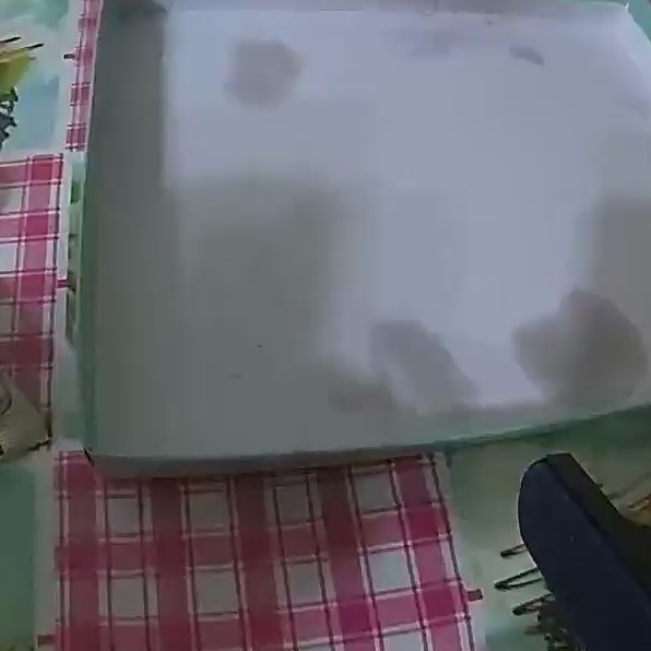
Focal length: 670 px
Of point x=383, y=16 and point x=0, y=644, point x=383, y=16 is higher.
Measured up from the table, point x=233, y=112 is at 16mm.
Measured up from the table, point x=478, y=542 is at 0mm.
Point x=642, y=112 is 17mm above the table.
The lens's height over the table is 199mm.
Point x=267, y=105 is 16mm above the table.
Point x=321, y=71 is 19mm above the table.
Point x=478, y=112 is 16mm above the table.
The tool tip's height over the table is 74mm.
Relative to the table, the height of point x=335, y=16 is 24mm.
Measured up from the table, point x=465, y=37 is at 22mm.
